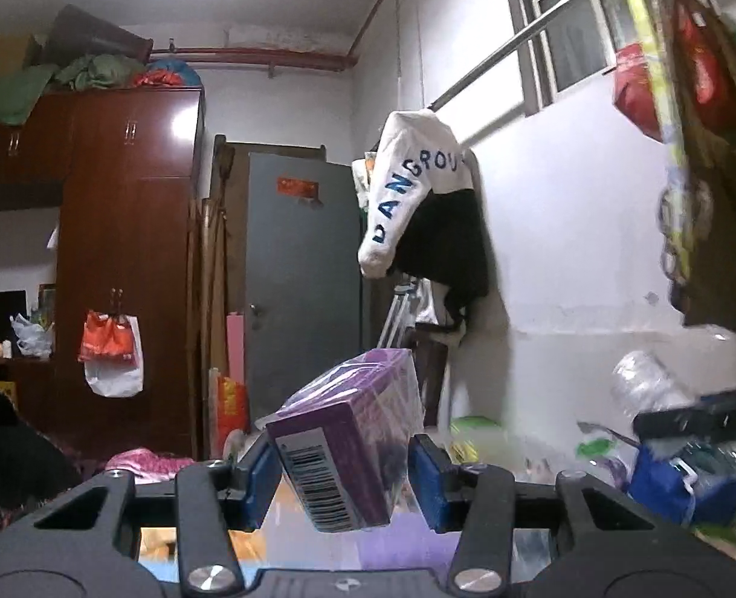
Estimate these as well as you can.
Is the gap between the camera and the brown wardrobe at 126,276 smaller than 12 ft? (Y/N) Y
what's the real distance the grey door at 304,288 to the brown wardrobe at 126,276 3.6 ft
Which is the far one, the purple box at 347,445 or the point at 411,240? The point at 411,240
